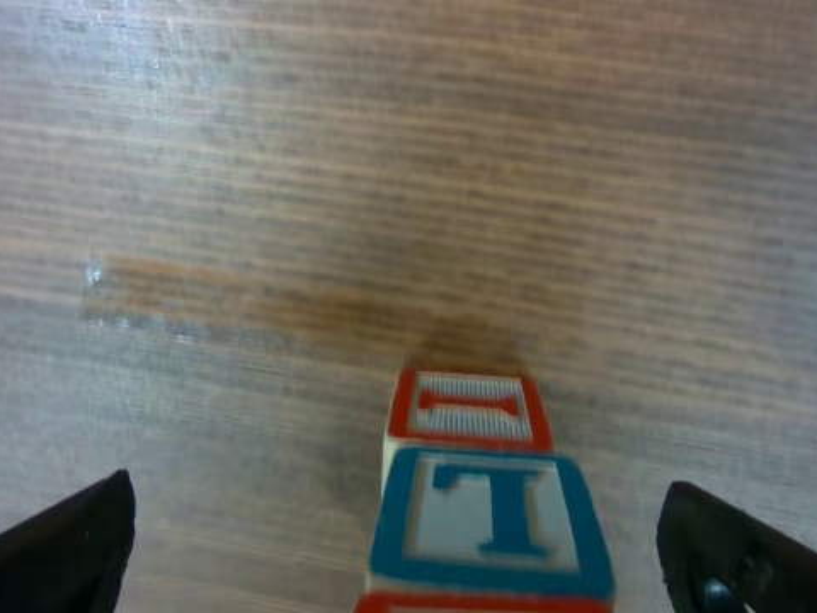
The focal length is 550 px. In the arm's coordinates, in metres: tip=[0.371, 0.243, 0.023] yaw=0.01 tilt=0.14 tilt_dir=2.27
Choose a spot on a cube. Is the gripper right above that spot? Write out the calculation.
Cube: at (487, 528)
Where the gripper would land: (410, 409)
Offset right in the picture ≈ 0.014 m
Offset up in the picture ≈ 0.010 m (as if seen from straight overhead; perspective puts the point's pixel below the landing spot)
Picture right, in the arm's axes = (cos(yaw), sin(yaw)) = (cos(0.01), sin(0.01)) = (1.000, 0.010)
Picture up, in the arm's axes = (-sin(yaw), cos(yaw)) = (-0.010, 1.000)
Move = offset right · picture right + offset up · picture up = 0.014 · (1.000, 0.010) + 0.010 · (-0.010, 1.000) = (0.014, 0.010) m
Target = tip + move = (0.371, 0.243) + (0.014, 0.010) = (0.385, 0.253) m
Distance to move = √(0.014² + 0.010²) = 0.017 m
Lined up (within 0.02 m)? 0.017 < 0.02, so yes
